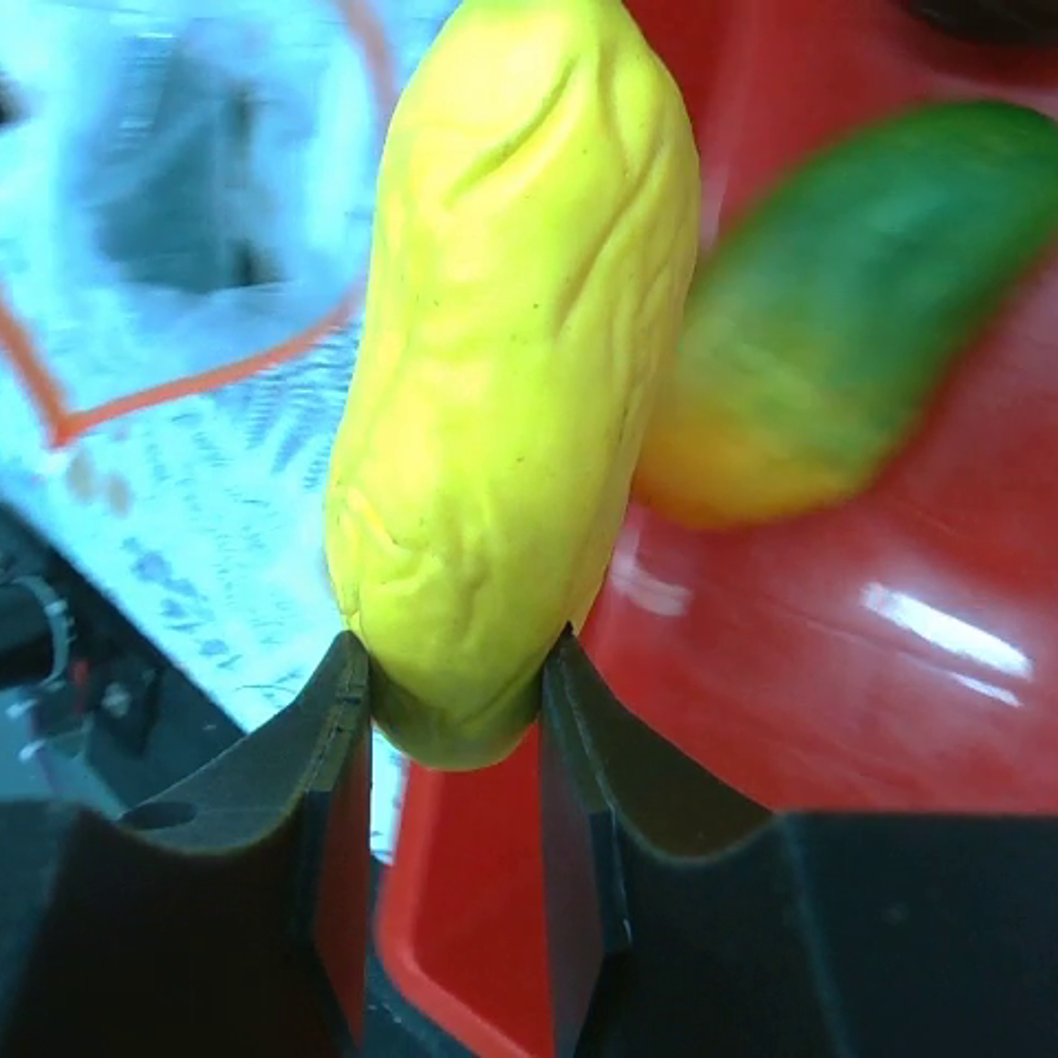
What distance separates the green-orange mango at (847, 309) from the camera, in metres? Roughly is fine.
Roughly 0.18 m
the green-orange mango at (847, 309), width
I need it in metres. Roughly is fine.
Roughly 0.06 m
